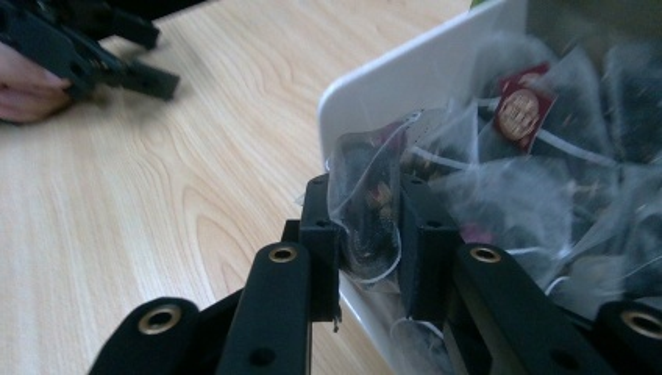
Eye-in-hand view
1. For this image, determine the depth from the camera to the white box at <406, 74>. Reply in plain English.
About 119mm.
